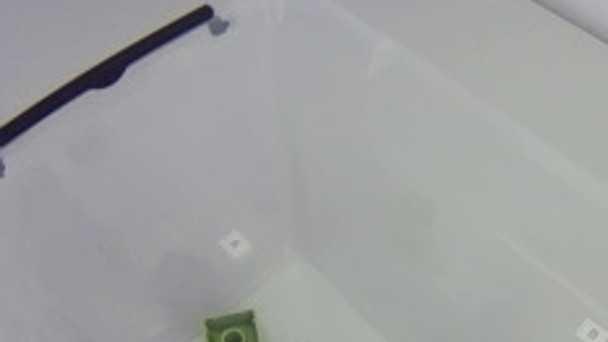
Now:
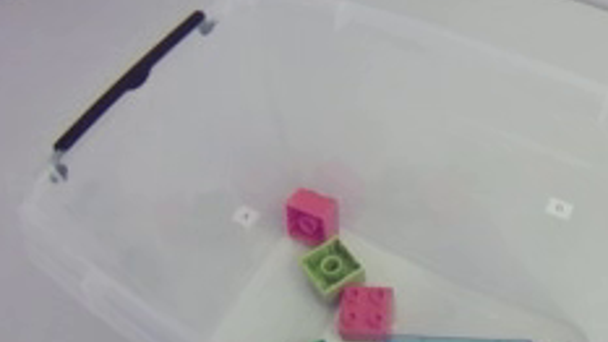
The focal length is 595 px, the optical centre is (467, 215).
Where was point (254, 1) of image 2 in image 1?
[280, 7]
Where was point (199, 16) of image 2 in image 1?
[208, 13]
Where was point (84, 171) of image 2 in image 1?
[26, 170]
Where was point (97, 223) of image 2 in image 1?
[34, 231]
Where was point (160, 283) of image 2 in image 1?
[105, 305]
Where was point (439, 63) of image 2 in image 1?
[483, 152]
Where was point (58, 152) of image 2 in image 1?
out of view
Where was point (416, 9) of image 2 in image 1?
[493, 48]
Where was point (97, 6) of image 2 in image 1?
out of view
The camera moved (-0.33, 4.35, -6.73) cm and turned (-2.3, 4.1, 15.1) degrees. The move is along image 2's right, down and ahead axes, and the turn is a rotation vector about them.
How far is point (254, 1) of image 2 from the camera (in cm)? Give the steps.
In image 1: (280, 7)
Lens distortion: too large to triangulate
Estimated depth ≈ 29.7 cm
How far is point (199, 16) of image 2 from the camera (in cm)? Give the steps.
In image 1: (208, 13)
Lens distortion: too large to triangulate
Estimated depth ≈ 27.5 cm
